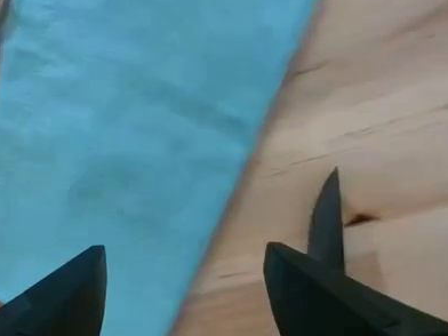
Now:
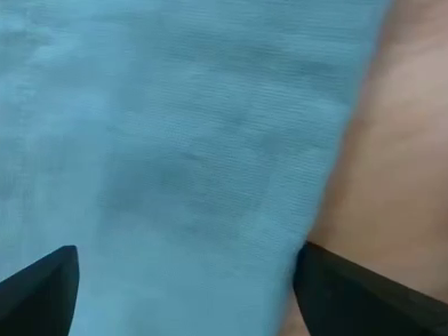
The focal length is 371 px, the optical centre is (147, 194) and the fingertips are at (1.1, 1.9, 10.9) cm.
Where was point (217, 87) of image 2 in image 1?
[171, 122]
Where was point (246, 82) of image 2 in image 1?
[191, 122]
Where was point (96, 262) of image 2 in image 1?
[55, 233]
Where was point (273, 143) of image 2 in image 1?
[198, 167]
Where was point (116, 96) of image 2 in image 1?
[98, 114]
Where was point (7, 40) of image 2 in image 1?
[21, 55]
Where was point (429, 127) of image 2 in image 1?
[290, 170]
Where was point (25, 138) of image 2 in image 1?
[18, 131]
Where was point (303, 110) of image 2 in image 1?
[223, 147]
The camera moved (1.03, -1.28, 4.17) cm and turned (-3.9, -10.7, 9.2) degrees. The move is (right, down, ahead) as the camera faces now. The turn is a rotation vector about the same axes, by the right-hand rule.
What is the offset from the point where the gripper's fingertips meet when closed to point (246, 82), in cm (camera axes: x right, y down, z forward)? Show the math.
Same point in image 1: (191, 122)
Lens distortion: small
Corrected for the turn = (191, 122) rotated by (3.9, 10.7, -9.2) degrees = (250, 80)
Disparity in x = 250 - 246 = 4 px, too small to triangulate
Depth by eye ≈ 10.0 cm
Right of the camera = (x - centre x) · depth / focal length = (246 - 147) · 10.0 / 371 = 2.7 cm
Down from the camera = (y - centre y) · depth / focal length = (82 - 194) · 10.0 / 371 = -3.0 cm
Offset = (right, down, depth) - fingertips = (2.7, -3.0, 10.0) - (1.1, 1.9, 10.9) = (1.6, -4.9, -0.9) cm
Between the fingers? no
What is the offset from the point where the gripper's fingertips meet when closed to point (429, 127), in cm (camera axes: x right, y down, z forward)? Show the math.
Same point in image 1: (290, 170)
Lens distortion: small
Corrected for the turn = (290, 170) rotated by (3.9, 10.7, -9.2) degrees = (370, 110)
Disparity in x = 370 - 429 = -59 px
Pixels from centre = 370 - 147 = 223 px
Depth = (focal length · move right - pixels from centre · move ahead) / disparity = (371 · 1.03 - 223 · 4.17) / (-59) = (382.13 - 929.91) / (-59) = -547.78 / (-59) = 9.3 cm
Right of the camera = (x - centre x) · depth / focal length = (429 - 147) · 9.3 / 371 = 7.1 cm
Down from the camera = (y - centre y) · depth / focal length = (127 - 194) · 9.3 / 371 = -1.7 cm
Offset = (right, down, depth) - fingertips = (7.1, -1.7, 9.3) - (1.1, 1.9, 10.9) = (6.0, -3.6, -1.6) cm
Between the fingers? no
